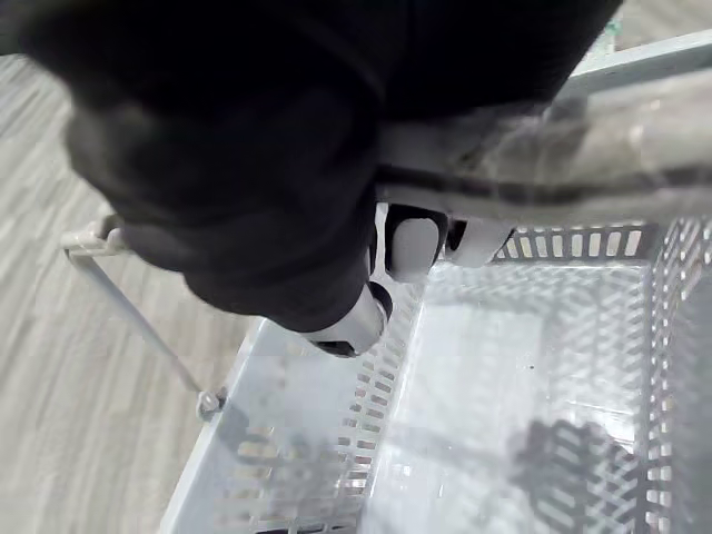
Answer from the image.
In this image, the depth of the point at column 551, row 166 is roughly 6.3 cm.
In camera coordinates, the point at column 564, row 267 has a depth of 34.6 cm.
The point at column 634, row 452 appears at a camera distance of 25.9 cm.
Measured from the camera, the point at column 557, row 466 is 27.8 cm away.
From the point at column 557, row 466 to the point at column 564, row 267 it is 18.8 cm.
